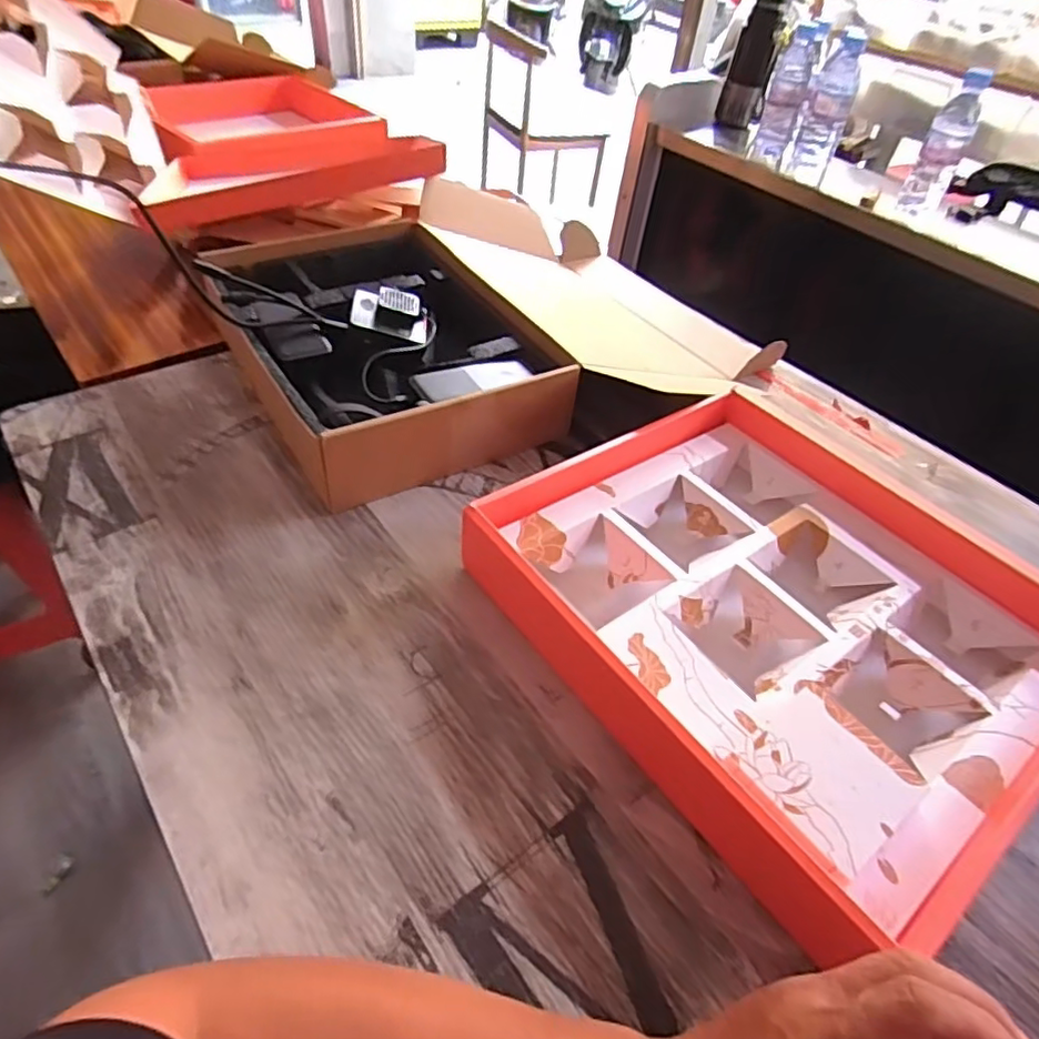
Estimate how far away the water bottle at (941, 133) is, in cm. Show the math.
Opposite edges: (982, 68), (910, 214)
Actual size ≈ 23.2 cm
Apparent size = sqrt((982 - 910)^2 + (214 - 68)^2) = 163 px
Focal length ≈ 660 px
Distance = focal length * actual size / apparent size = 660 * 23.2 / 163 = 93.9 cm
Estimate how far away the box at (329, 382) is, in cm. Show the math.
Opposite edges: (281, 445), (566, 354)
Actual size ≈ 31.6 cm
Apparent size = sqrt((566 - 281)^2 + (445 - 354)^2) = 299 px
Distance = focal length * actual size / apparent size = 660 * 31.6 / 299 = 69.8 cm
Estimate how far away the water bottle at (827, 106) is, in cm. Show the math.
Opposite edges: (858, 26), (803, 183)
Actual size ≈ 27.0 cm
Apparent size = sqrt((858 - 803)^2 + (183 - 26)^2) = 166 px
Distance = focal length * actual size / apparent size = 660 * 27.0 / 166 = 107.3 cm
